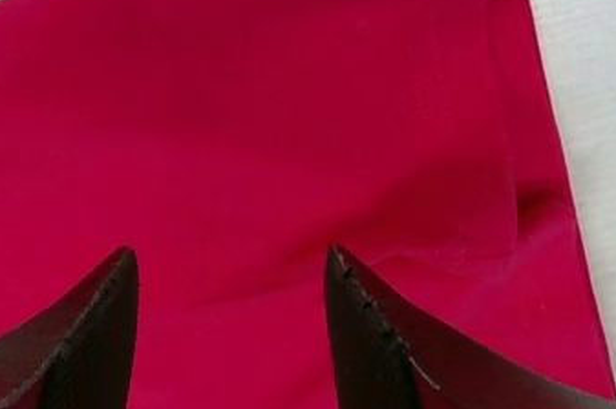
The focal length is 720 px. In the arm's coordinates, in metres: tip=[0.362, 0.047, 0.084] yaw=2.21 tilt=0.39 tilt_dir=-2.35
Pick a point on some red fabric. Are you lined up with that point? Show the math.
Red fabric: pixel (295, 70)
Going straight down, the gripper lands at: (250, 102)
Offset right in the image ~ 0.013 m
Offset up in the image ~ 0.010 m
Image right, in the arm's axes = (cos(yaw), sin(yaw)) = (cos(2.21), sin(2.21)) = (-0.597, 0.803)
Image up, in the arm's axes = (-sin(yaw), cos(yaw)) = (-0.803, -0.597)
Move = offset right * image right + offset up * image up = 0.013 * (-0.597, 0.803) + 0.010 * (-0.803, -0.597) = (-0.016, 0.004) m
Target = tip + move = (0.362, 0.047) + (-0.016, 0.004) = (0.346, 0.051) m
Length of the move = sqrt((-0.016)**2 + 0.004**2) = 0.016 m
Lined up (within 0.02 m)? 0.016 < 0.02, so yes
